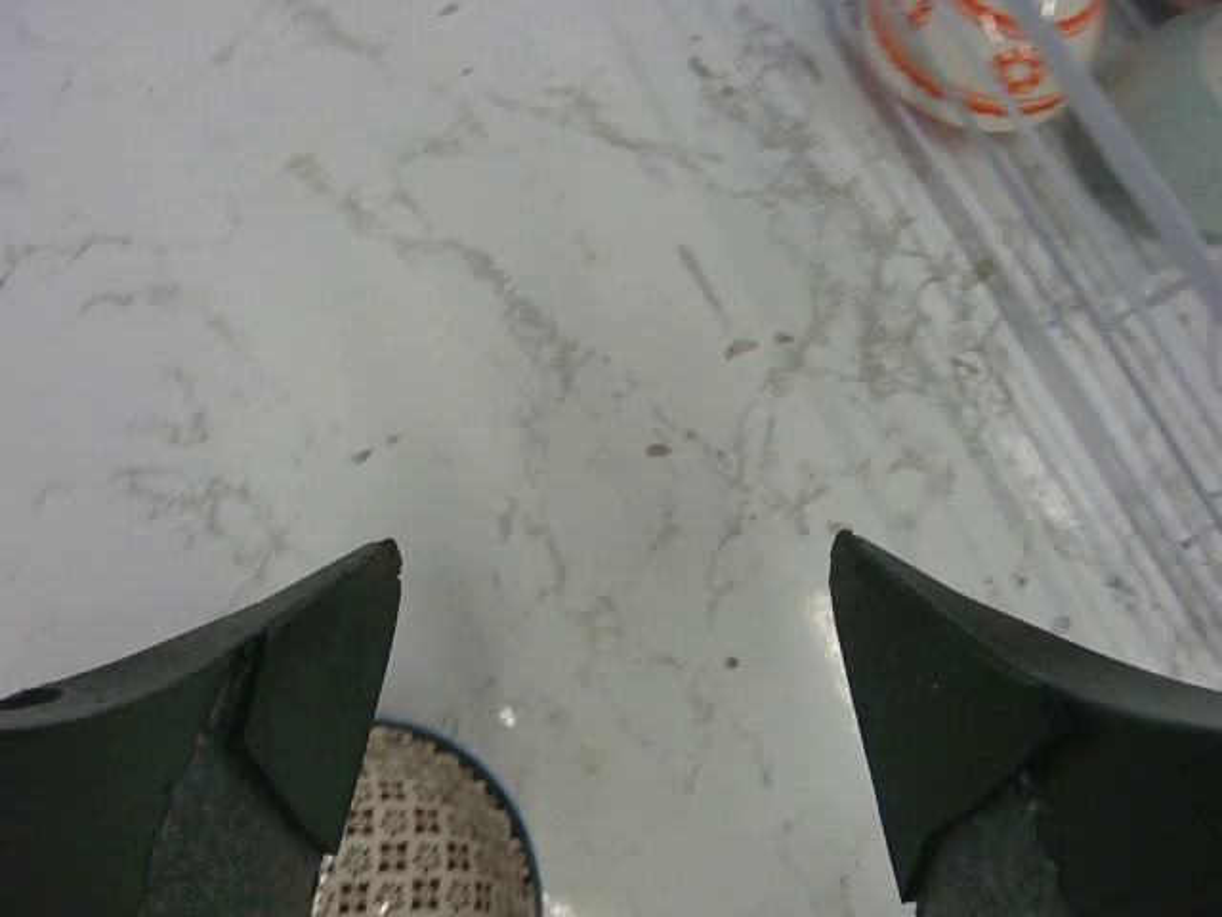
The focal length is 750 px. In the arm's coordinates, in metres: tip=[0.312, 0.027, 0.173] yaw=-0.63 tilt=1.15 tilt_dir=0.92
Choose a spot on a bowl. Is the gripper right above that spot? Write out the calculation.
Bowl: pixel (940, 52)
Where the gripper would land: (604, 613)
Error right in the image ≈ 0.149 m
Error up in the image ≈ 0.241 m
Image right, in the arm's axes = (cos(yaw), sin(yaw)) = (cos(-0.63), sin(-0.63)) = (0.808, -0.589)
Image up, in the arm's axes = (-sin(yaw), cos(yaw)) = (0.589, 0.808)
Move = error right × image right + error up × image up = 0.149 × (0.808, -0.589) + 0.241 × (0.589, 0.808) = (0.262, 0.107) m
New position = tip + move = (0.312, 0.027) + (0.262, 0.107) = (0.574, 0.134) m
Distance to move = √(0.262² + 0.107²) = 0.283 m
Lined up (within 0.02 m)? 0.283 ≥ 0.02, so no
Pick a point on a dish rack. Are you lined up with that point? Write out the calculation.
Dish rack: pixel (1110, 304)
Where the gripper would land: (604, 613)
Error right in the image ≈ 0.247 m
Error up in the image ≈ 0.147 m
Image right, in the arm's axes = (cos(yaw), sin(yaw)) = (cos(-0.63), sin(-0.63)) = (0.808, -0.589)
Image up, in the arm's axes = (-sin(yaw), cos(yaw)) = (0.589, 0.808)
Move = error right × image right + error up × image up = 0.247 × (0.808, -0.589) + 0.147 × (0.589, 0.808) = (0.286, -0.027) m
New position = tip + move = (0.312, 0.027) + (0.286, -0.027) = (0.598, 0.000) m
Distance to move = √(0.286² + (-0.027)²) = 0.287 m
Lined up (within 0.02 m)? 0.287 ≥ 0.02, so no
